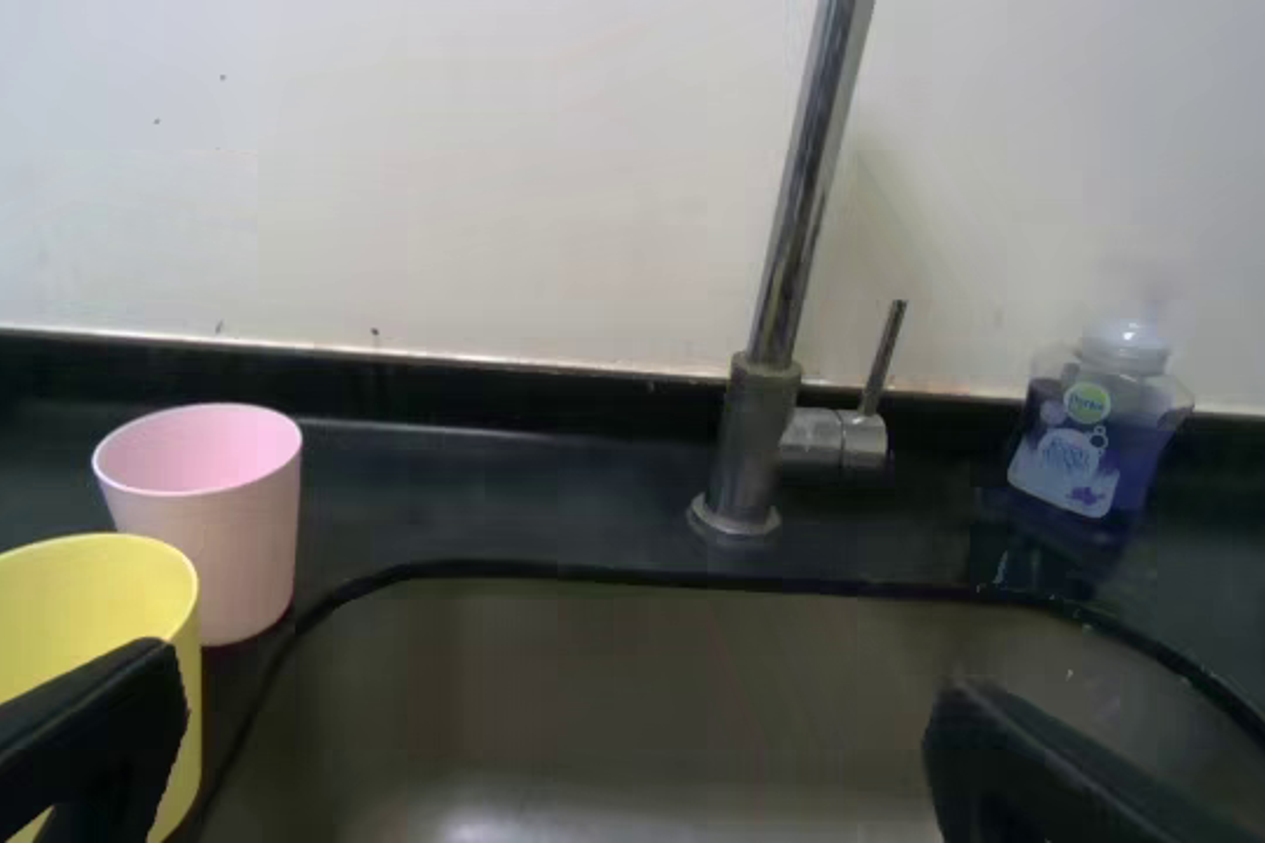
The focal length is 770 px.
If the yellow cup were picked up and set down at the faucet, it would have traveled across the image to the right.
To place the soap bottle at the yellow cup, the robot would have to move it horizontally to the left in the image.
toward the yellow cup, the camera-relative depth direction for the faucet: closer
Pushing the yellow cup to the soap bottle moves it, in depth from the camera, farther
For the yellow cup versus the soap bottle in the camera frame, the vertical direction is down.
The vertical direction in the picture that takes the faucet to the yellow cup is down.
